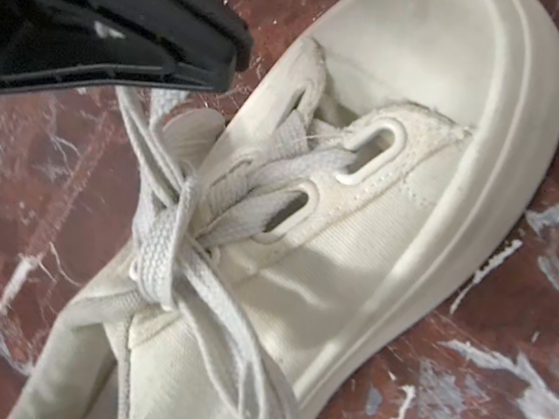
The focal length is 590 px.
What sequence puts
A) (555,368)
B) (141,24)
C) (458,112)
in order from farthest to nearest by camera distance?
(555,368), (458,112), (141,24)

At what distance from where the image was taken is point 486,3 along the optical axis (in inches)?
6.93

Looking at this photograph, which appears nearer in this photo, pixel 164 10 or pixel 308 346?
pixel 164 10

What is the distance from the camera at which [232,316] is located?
159mm

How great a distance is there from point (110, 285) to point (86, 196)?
155 mm

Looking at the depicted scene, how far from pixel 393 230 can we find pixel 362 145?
25 mm

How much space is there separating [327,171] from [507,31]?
6.5cm

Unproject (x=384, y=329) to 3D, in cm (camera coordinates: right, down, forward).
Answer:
(3.2, 3.4, 19.8)

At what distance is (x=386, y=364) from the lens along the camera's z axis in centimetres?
22.0

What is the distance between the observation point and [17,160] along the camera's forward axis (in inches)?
14.33

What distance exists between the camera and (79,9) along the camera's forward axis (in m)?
0.116

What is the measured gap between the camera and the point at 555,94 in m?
0.188

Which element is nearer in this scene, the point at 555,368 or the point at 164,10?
the point at 164,10

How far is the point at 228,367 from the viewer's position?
164 mm

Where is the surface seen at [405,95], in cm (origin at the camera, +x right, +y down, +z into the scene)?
(3.7, -3.3, 17.9)

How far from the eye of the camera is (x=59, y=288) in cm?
31.6

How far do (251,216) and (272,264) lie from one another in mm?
15

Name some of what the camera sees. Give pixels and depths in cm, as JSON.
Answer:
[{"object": "shoe", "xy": [317, 269], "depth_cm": 17.9}]
